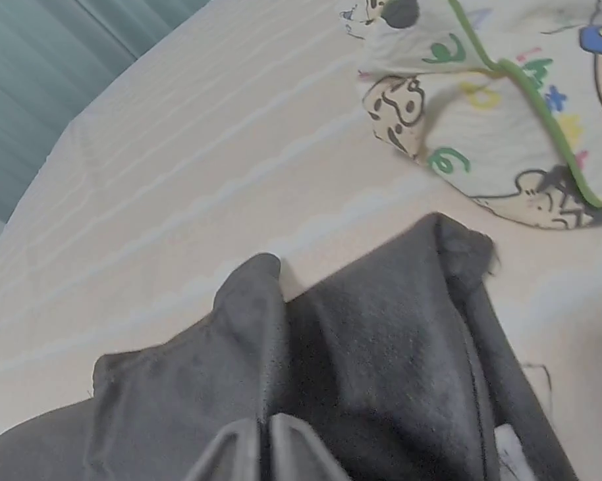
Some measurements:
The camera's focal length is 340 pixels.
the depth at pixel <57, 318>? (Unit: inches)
Approx. 11.2 in.
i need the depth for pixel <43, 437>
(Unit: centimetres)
Approx. 17.9 cm.
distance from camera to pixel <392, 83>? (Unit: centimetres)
Approx. 14.1 cm.
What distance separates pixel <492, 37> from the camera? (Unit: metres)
Approx. 0.111 m.
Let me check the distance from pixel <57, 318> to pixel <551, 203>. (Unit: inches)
Approx. 15.3 in.
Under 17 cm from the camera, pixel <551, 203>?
Yes.
